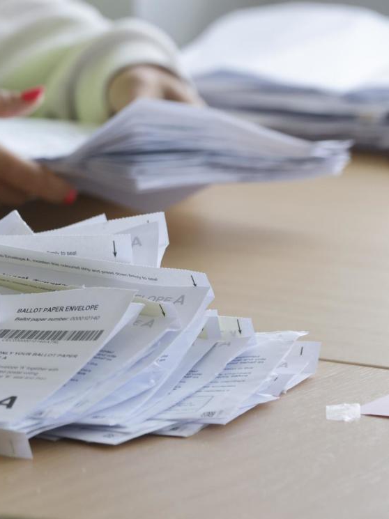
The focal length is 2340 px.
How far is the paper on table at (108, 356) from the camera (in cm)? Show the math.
Edge pixels: (38, 418), (173, 306)
True span ≈ 10.1 cm
Apparent span = √((173 − 38)² + (418 − 306)²) = 175 px
Distance = focal length × true span / apparent span = 2340 × 10.1 / 175 = 135.1 cm
